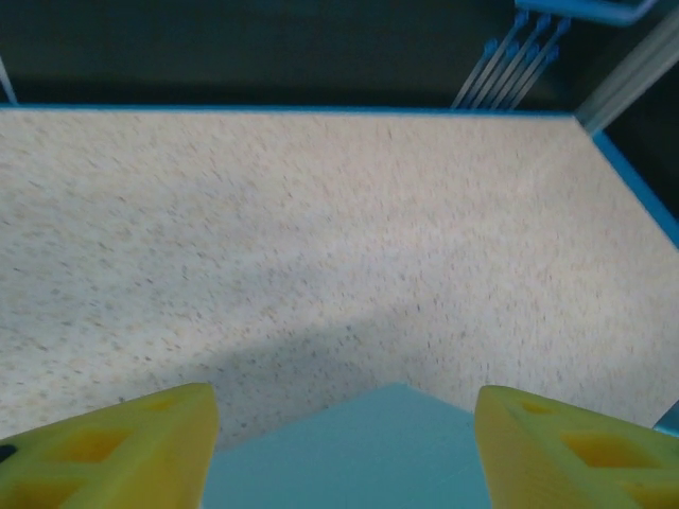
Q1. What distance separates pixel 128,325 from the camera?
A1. 11.4 in

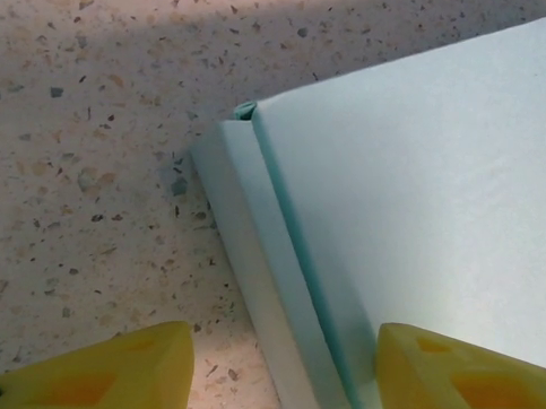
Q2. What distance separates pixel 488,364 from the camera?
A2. 2.8 in

